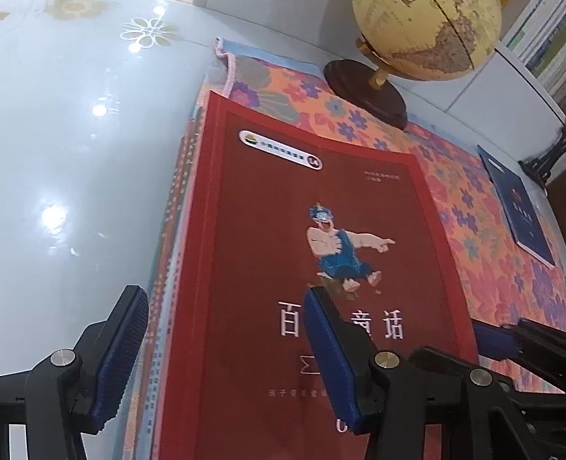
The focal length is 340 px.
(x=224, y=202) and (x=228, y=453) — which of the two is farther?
(x=224, y=202)

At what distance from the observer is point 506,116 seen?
591 mm

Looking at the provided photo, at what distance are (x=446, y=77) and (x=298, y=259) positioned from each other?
1.047 ft

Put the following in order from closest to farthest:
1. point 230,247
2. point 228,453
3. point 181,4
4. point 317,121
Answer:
point 228,453, point 230,247, point 317,121, point 181,4

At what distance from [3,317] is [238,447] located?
0.147 m

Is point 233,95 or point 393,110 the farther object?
point 393,110

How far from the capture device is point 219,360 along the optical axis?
0.117 m

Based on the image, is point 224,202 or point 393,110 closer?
point 224,202

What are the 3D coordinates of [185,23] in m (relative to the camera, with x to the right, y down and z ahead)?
(-0.116, -0.267, 0.362)

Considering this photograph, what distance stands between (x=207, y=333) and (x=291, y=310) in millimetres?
40

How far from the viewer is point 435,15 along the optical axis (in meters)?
0.261

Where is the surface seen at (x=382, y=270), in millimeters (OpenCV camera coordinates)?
(55, 22, 179)

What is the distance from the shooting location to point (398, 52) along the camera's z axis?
32.4 cm

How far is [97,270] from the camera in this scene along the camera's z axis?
0.178 m

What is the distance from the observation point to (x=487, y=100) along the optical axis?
0.563 metres

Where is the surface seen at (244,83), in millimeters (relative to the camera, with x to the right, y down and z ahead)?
(-34, -143, 307)

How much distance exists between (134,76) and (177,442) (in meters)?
0.303

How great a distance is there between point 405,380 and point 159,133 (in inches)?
9.83

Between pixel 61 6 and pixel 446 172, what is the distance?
1.812 feet

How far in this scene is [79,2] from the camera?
0.304 metres

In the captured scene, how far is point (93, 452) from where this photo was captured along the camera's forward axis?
0.127m

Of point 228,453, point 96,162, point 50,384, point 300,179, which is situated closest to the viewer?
point 50,384

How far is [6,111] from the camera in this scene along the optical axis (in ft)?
0.633
